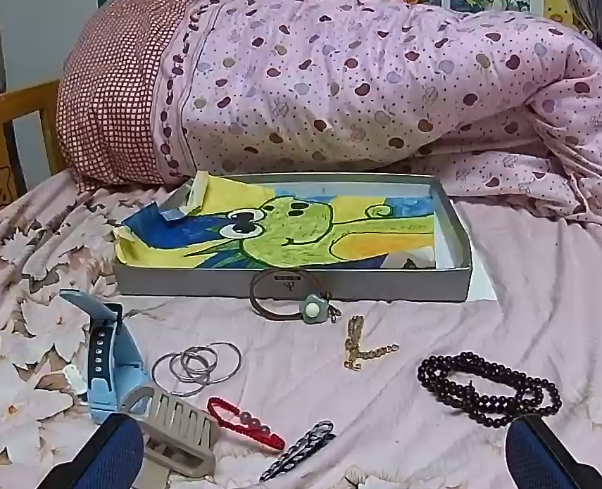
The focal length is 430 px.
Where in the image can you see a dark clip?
(298, 450)

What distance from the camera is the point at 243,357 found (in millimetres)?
326

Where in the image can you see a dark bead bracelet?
[486, 388]

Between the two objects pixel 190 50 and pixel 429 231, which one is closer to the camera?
pixel 429 231

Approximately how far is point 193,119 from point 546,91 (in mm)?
480

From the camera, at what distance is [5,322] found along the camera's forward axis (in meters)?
0.37

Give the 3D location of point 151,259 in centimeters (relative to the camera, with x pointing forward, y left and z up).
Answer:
(47.0, 16.9, -1.4)

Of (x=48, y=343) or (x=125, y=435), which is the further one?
(x=48, y=343)

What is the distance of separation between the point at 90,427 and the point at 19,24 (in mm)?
1620

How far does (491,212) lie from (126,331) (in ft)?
1.52

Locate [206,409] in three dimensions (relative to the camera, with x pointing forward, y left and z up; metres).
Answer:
(0.279, 0.067, -0.113)

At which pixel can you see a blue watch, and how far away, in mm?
(110, 359), 259 mm

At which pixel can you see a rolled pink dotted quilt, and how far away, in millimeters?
(347, 84), 534 millimeters

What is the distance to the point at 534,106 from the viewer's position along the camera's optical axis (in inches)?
19.96

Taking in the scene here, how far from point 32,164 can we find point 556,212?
1729 mm

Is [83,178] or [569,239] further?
[83,178]

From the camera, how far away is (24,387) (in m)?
0.29

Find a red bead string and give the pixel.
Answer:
(248,423)

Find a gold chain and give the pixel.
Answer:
[355,345]

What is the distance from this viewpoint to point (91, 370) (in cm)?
25.7

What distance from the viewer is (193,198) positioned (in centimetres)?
58.9

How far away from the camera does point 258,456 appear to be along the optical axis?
9.54 inches

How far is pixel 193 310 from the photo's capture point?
38.4 centimetres
